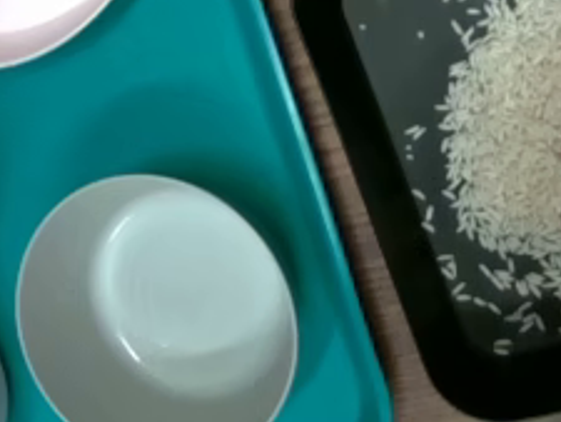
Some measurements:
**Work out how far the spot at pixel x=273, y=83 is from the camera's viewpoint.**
13.1 inches

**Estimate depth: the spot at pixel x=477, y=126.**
12.3 inches

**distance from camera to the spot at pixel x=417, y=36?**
12.3 inches

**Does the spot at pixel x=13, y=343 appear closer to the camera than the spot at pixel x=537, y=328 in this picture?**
no

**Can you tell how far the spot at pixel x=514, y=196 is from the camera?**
12.4 inches

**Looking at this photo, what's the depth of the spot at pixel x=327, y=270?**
13.4 inches

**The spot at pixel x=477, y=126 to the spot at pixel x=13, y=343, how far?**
9.5 inches

